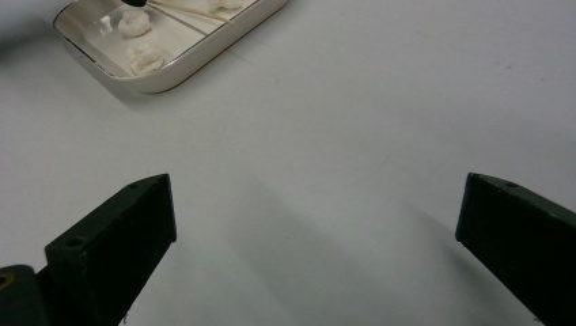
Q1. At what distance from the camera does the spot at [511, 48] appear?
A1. The spot at [511, 48] is at a depth of 5.9 inches.

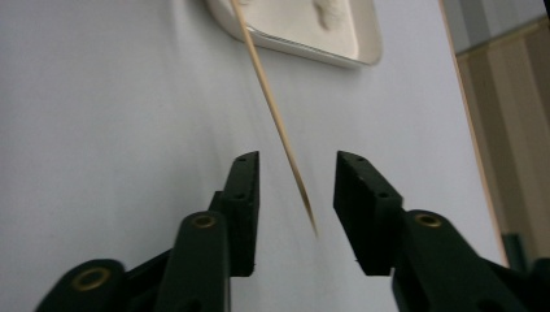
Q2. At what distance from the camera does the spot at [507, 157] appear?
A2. The spot at [507, 157] is at a depth of 39.6 inches.

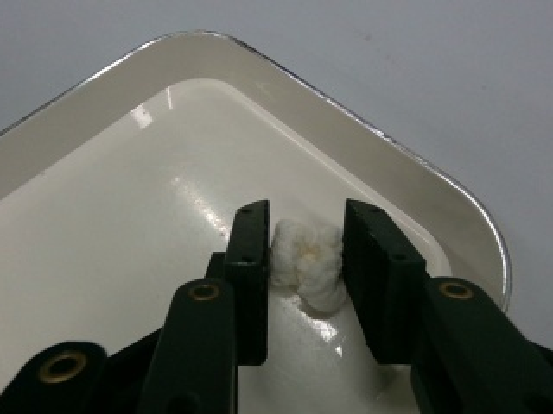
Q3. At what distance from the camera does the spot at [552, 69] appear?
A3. The spot at [552, 69] is at a depth of 5.8 inches.

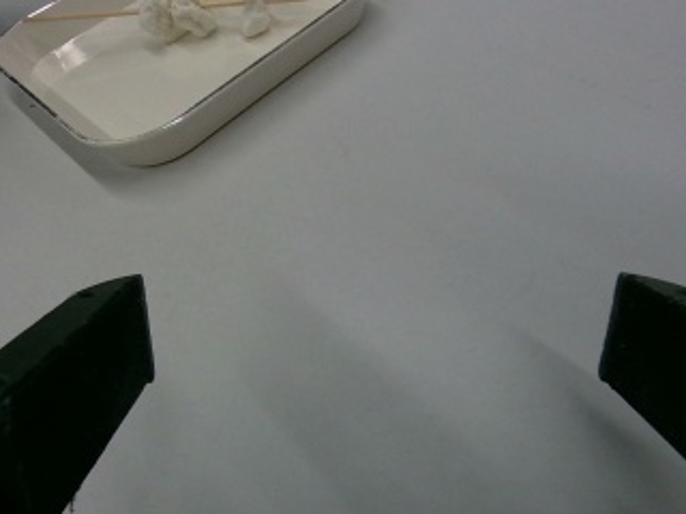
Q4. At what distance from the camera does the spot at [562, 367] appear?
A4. The spot at [562, 367] is at a depth of 4.3 inches.

